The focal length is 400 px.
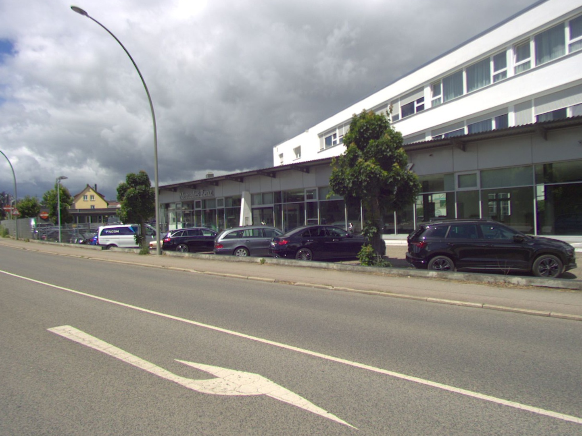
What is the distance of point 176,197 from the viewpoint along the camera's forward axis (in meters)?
40.1

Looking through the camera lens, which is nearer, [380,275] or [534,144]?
[380,275]

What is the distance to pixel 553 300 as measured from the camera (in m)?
7.22

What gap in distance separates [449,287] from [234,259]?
823cm

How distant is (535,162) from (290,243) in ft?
39.7

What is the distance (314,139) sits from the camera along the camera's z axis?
41071 mm

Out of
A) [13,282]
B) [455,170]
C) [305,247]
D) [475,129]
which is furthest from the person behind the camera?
[475,129]

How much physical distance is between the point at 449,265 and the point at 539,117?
40.3 ft

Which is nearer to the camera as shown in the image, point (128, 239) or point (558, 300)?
point (558, 300)

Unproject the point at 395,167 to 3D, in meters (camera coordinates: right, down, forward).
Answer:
(3.10, -1.48, 12.11)

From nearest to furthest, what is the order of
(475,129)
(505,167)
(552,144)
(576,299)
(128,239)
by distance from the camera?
(576,299) → (552,144) → (505,167) → (475,129) → (128,239)

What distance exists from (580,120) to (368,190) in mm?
11229

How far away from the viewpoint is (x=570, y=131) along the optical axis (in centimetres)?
1758

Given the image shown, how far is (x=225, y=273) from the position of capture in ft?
39.1

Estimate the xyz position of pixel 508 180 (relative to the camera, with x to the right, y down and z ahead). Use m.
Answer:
(10.36, -1.76, 19.59)

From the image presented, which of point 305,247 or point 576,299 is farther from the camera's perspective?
point 305,247

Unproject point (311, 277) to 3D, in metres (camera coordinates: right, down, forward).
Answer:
(0.53, 1.53, 10.59)

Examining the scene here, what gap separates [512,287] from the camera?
854 cm

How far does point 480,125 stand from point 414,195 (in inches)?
492

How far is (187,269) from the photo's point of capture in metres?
13.1

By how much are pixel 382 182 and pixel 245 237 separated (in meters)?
7.13

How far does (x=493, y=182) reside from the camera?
20.0m

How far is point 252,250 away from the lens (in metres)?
17.1
